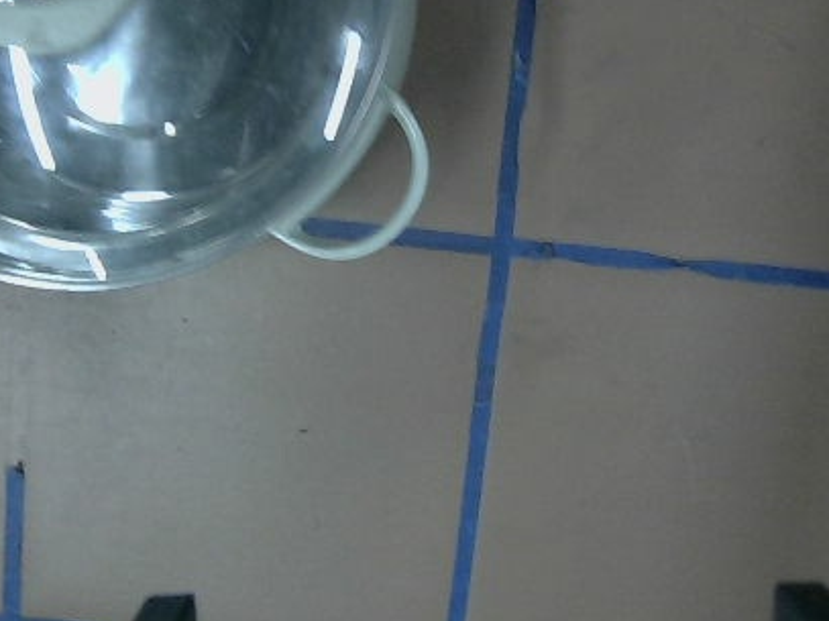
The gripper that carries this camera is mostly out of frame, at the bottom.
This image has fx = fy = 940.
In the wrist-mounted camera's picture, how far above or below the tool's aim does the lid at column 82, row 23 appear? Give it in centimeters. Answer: 12.3 up
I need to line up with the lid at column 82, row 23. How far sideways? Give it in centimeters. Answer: 11.8 left
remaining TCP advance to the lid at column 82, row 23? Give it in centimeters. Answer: 15.5
